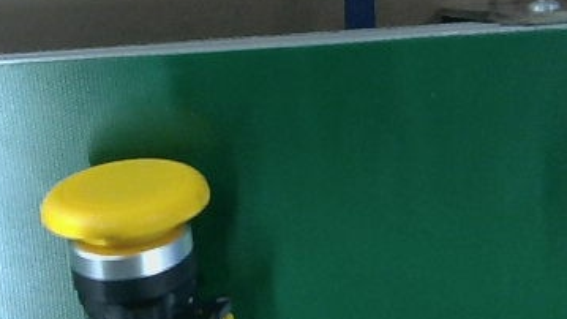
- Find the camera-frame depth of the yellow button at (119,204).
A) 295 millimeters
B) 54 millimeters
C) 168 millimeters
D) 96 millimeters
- C)
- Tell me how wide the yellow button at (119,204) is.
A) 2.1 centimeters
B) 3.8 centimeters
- B)
